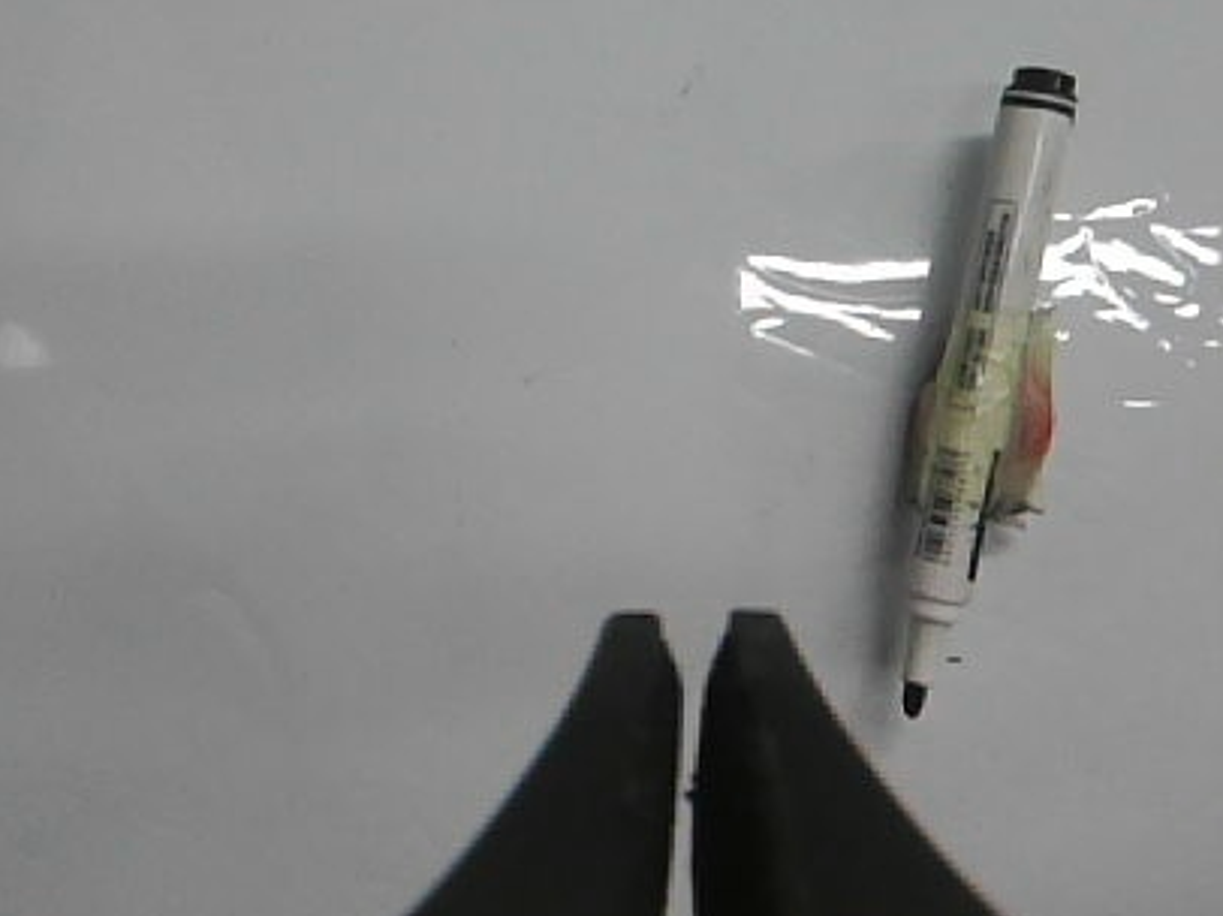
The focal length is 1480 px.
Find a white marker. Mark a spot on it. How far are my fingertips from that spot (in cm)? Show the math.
Where the fingertips would meet: at (689, 720), depth ≈ 11.6 cm
White marker: at (971, 417), depth ≈ 30.3 cm
Ahead = object depth - fingertip depth = 30.3 - 11.6 = 18.7 cm
Right of the fingertips ≈ 5.7 cm
Down from the fingertips ≈ -0.9 cm
Straight-line distance = √(ahead² + right² + down²) = √(18.7² + 5.7² + (-0.9)²) = 19.6 cm
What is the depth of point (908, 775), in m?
0.33
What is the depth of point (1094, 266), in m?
0.33
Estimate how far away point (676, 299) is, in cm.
32.6
